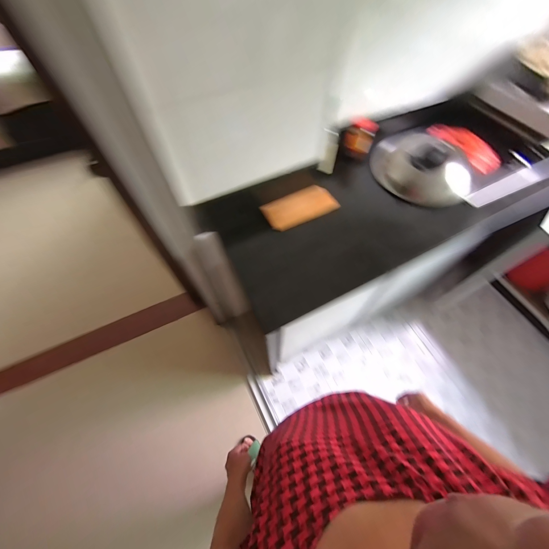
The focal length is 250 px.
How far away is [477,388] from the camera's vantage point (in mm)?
1294

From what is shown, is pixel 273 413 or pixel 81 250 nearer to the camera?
pixel 273 413

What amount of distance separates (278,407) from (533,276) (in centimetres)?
155.3

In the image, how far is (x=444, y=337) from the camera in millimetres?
1419

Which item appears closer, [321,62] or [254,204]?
[254,204]

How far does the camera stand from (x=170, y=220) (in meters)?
0.68

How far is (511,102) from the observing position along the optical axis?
93.9 centimetres

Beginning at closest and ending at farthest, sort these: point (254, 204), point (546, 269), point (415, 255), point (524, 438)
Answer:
point (254, 204), point (415, 255), point (524, 438), point (546, 269)

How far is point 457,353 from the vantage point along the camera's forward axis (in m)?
1.38

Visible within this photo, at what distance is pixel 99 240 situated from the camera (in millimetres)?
2059

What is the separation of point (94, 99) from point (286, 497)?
2.064 ft

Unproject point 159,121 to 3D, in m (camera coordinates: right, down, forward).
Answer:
(-0.225, -0.299, 0.488)

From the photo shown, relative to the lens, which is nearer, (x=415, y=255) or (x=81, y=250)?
(x=415, y=255)

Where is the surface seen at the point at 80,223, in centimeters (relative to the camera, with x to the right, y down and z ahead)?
(-152.9, -40.1, 196.2)

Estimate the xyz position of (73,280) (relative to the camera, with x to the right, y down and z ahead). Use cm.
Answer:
(-153.7, 4.9, 190.8)

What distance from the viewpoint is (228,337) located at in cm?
140.8

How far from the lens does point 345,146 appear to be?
0.91 meters

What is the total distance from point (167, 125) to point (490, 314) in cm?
186.5

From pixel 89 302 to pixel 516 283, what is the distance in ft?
9.55

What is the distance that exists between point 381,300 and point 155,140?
3.198ft

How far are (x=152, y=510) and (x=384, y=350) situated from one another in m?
1.56

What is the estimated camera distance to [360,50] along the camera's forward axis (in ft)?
5.46

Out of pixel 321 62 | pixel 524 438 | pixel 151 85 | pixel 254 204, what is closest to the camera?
pixel 151 85
